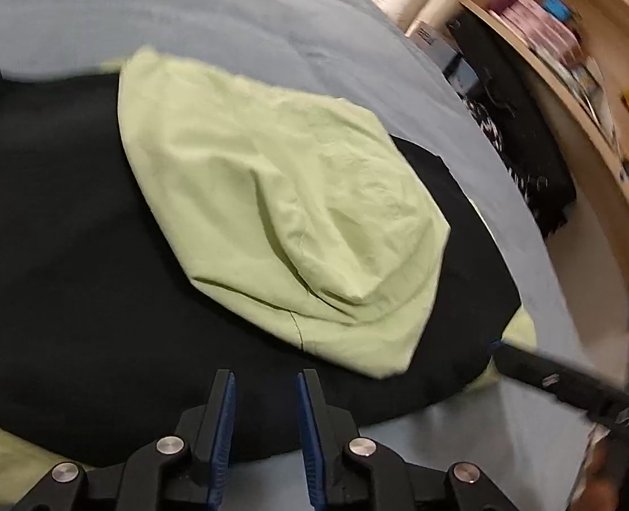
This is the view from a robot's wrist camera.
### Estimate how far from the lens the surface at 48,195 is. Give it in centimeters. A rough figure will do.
16 cm.

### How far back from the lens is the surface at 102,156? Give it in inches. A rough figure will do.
7 in.

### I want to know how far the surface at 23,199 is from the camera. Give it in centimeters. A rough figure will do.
15 cm.

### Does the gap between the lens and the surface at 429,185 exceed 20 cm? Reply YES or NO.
YES.

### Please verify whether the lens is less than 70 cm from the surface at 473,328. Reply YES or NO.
YES.

